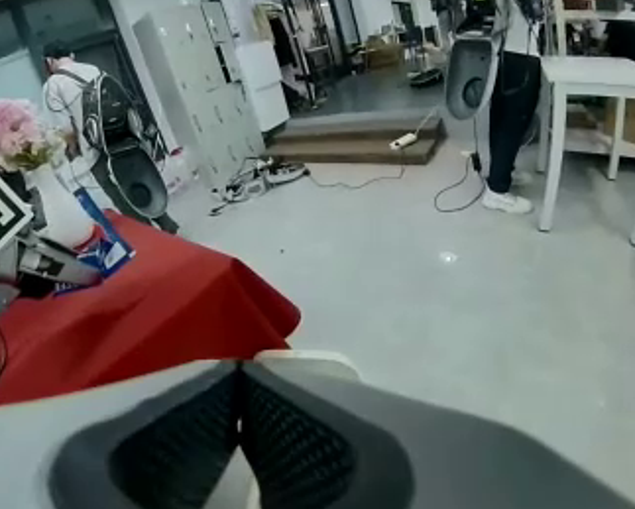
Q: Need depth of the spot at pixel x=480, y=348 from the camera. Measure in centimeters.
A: 107 cm
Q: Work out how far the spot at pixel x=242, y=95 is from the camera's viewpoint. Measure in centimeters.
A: 282 cm
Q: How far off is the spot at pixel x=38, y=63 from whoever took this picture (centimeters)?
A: 159 cm
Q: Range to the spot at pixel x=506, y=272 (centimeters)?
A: 132 cm
